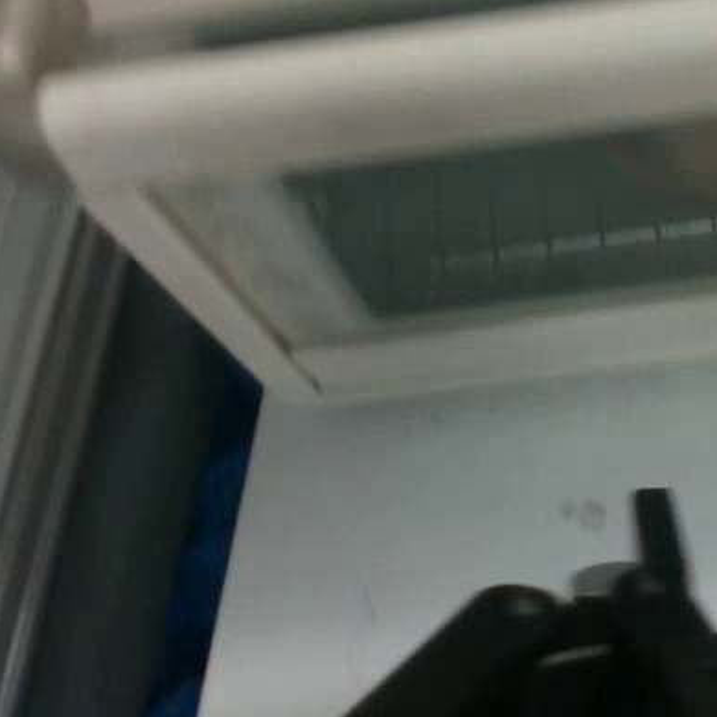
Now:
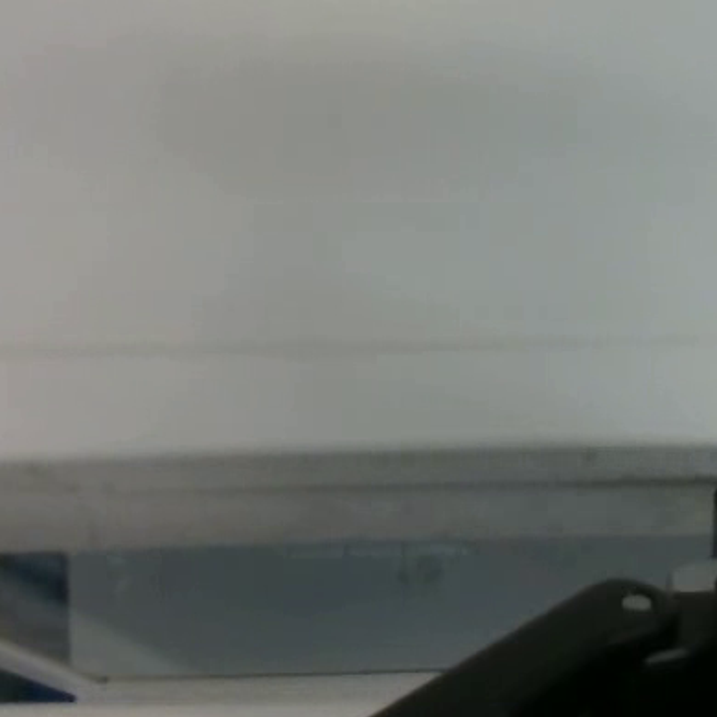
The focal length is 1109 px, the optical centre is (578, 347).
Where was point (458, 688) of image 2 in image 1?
on the gripper
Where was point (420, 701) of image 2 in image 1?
on the gripper
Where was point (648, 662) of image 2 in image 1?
moved
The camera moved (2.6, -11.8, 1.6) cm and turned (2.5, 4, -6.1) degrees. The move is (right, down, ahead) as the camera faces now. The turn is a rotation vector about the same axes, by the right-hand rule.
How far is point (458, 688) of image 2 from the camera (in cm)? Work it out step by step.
Match in image 1: it moves with the camera, so can't triangulate
Depth by eye: about 11.3 cm
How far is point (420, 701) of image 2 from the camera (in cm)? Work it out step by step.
Match in image 1: it moves with the camera, so can't triangulate
Depth by eye: about 11.0 cm
